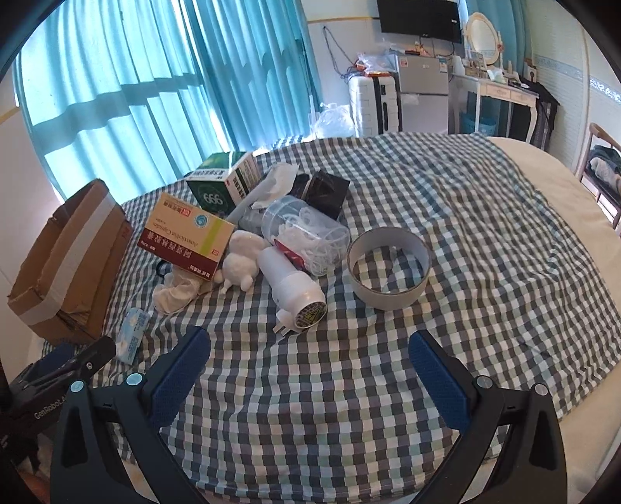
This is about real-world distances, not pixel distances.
| line length the spot at column 233, row 392 to the spot at column 486, row 146 | 589 mm |
| camera range to the spot at column 486, row 146 | 356 mm |
| Euclidean distance the spot at column 160, row 102 to the spot at column 348, row 192 | 1459 mm |
| the spot at column 160, row 102 camera depth | 1007 mm |
| camera-to-spot at column 295, row 77 distance | 1496 mm |
